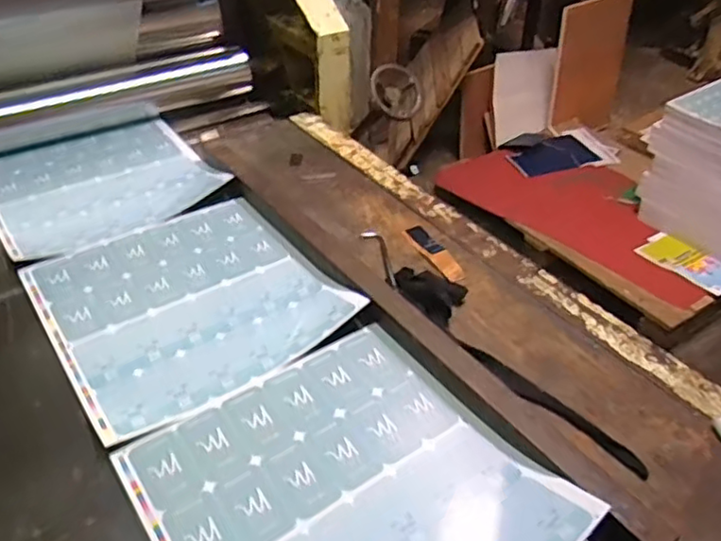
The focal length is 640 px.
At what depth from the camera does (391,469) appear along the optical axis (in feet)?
2.30

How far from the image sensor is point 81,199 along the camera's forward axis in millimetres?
1131

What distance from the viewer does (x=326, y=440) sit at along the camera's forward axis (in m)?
0.73

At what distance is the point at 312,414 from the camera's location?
758 millimetres

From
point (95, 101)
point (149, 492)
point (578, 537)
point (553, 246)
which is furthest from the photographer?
point (553, 246)

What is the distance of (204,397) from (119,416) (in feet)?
0.31

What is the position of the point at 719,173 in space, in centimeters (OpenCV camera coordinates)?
(112.7, -30.4, 196.7)

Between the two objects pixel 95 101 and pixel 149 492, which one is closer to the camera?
pixel 149 492

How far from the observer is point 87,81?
1392mm

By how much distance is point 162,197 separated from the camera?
1125mm

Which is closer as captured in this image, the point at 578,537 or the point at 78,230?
the point at 578,537

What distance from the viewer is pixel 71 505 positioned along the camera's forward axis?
0.67m

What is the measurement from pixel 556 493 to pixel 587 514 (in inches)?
1.55

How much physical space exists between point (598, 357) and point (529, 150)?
76.69 inches

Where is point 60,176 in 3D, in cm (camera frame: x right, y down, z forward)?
(-53.4, -16.8, 118.3)

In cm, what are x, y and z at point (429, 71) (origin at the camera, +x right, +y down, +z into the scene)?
(30.5, -87.6, 282.9)

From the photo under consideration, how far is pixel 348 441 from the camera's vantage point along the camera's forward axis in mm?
731

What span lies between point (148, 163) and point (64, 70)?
25.5 cm

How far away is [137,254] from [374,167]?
1.514 ft

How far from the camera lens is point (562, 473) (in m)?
0.66

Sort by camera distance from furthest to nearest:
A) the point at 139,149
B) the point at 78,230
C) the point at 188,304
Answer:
the point at 139,149, the point at 78,230, the point at 188,304

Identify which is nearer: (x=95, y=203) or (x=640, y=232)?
(x=95, y=203)

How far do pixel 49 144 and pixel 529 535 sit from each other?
3.668 feet
